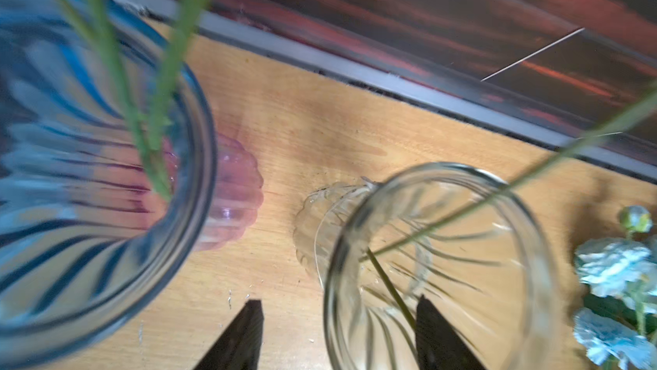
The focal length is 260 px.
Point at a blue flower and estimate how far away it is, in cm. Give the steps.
Location: (605, 336)
Edge pixels: (600, 364), (621, 323)
Span in pixels = sqrt((621 - 600)**2 + (364 - 323)**2) = 46 px
Physical span ~ 5.7 cm
Distance from the camera = focal length * physical span / span in pixels = 260 * 5.7 / 46 = 32.2 cm
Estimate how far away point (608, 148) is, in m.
0.406
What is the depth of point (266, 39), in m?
0.312
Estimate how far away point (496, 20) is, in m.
0.221
